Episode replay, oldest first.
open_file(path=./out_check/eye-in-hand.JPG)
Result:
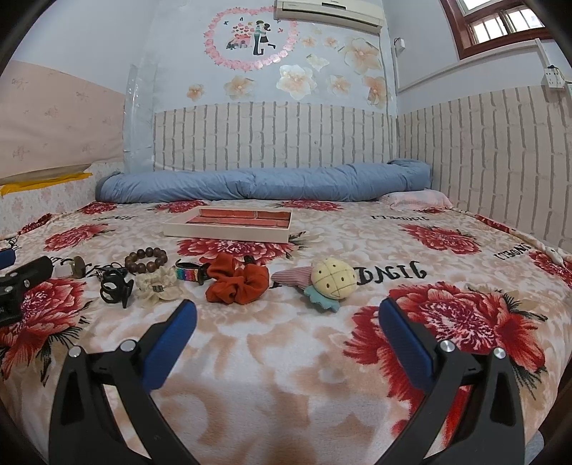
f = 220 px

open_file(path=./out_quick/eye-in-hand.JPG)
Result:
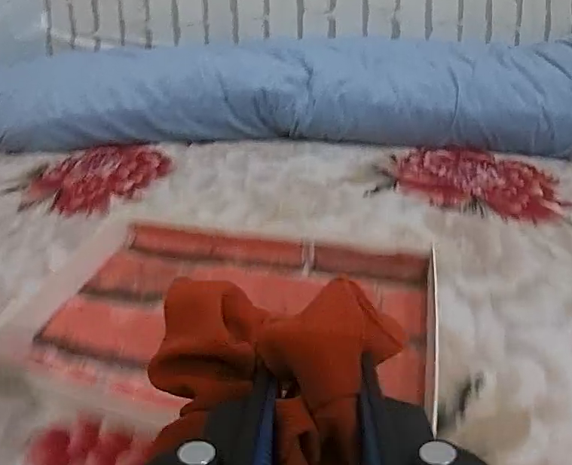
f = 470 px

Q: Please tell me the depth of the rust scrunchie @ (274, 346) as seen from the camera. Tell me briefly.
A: The rust scrunchie @ (274, 346) sits about 4.1 inches away.
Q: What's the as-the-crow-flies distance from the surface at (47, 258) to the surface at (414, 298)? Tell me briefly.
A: Somewhere around 15.5 inches.
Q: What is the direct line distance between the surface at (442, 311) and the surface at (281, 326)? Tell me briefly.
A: Best guess: 12.2 inches.
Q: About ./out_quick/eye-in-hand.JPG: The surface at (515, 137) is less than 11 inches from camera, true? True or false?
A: false
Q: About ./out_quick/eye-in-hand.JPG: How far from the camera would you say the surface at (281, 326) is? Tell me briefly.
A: About 4.3 inches.
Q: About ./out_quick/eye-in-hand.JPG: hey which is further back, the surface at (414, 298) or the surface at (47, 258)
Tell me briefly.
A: My answer is the surface at (47, 258).
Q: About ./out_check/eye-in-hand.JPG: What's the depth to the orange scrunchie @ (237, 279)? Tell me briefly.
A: 10.2 inches from the camera.
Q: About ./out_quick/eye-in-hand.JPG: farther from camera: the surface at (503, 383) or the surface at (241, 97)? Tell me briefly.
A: Looks like the surface at (241, 97).
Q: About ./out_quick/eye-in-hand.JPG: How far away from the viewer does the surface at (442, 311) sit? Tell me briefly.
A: It's roughly 15.1 inches from the lens.
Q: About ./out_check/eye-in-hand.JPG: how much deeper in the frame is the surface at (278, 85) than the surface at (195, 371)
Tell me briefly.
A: Approximately 44.5 inches.
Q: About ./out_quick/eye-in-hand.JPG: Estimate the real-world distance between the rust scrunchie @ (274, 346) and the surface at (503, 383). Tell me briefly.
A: roughly 10.6 inches
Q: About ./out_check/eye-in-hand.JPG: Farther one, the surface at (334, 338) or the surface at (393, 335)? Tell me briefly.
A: The farther one is the surface at (334, 338).
